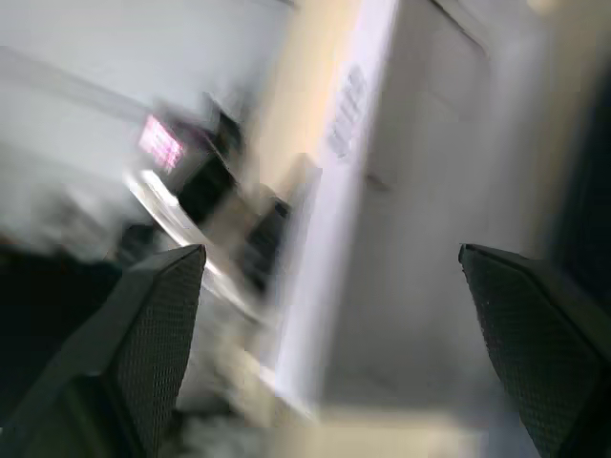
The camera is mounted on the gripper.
(1) Depth of the point at column 535, row 443 from the viewer?
A) 7 centimetres
B) 18 centimetres
C) 11 centimetres
Solution: A
(2) Could you estimate how far the point at column 583, row 386 is from the camera?
A) 10 centimetres
B) 6 centimetres
Solution: B
(3) Depth reading at the point at column 157, row 443?
A) 1 centimetre
B) 2 centimetres
C) 4 centimetres
D) 7 centimetres
Solution: D
(4) Estimate how far from the lens the point at column 117, row 286 is.
A) 4 centimetres
B) 7 centimetres
Solution: B
(5) Estimate how far from the lens the point at column 530, row 362 is.
A) 5 centimetres
B) 7 centimetres
C) 3 centimetres
Solution: B
